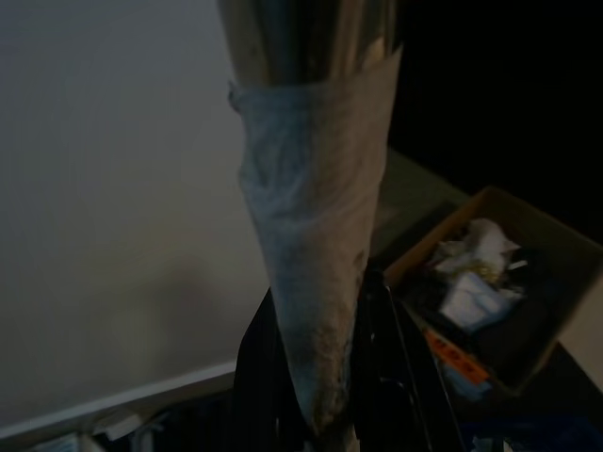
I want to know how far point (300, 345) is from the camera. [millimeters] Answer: 62
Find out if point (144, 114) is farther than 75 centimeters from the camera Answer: no
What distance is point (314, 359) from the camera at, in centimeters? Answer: 6.2
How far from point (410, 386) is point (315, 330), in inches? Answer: 0.8
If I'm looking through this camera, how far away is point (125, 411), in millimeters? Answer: 669
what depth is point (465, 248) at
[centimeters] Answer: 83.2
